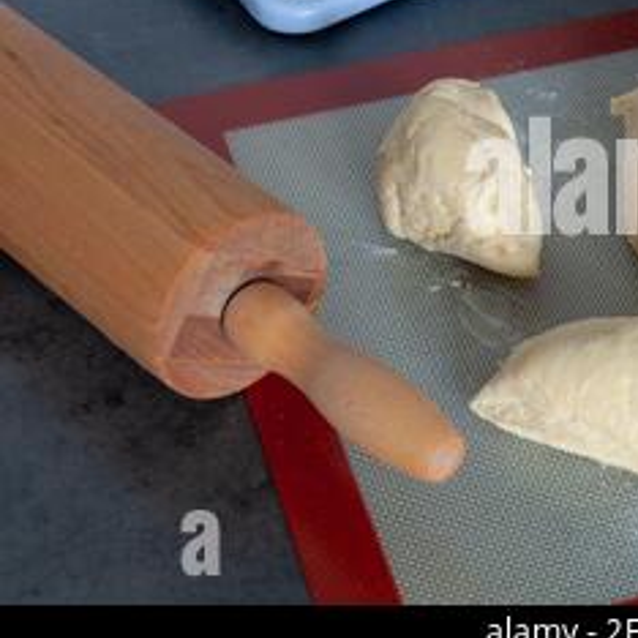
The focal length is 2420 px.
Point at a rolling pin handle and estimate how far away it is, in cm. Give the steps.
Location: (344, 383)
Endpoints: (233, 298), (456, 467)
Apparent size = √((456 − 233)² + (467 − 298)²) = 280 px
True size ≈ 9.2 cm
Depth = focal length × true size ÷ apparent size = 2420 × 9.2 ÷ 280 = 79.5 cm
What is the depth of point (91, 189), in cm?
83.5
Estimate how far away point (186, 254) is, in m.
0.807
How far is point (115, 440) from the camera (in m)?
0.853
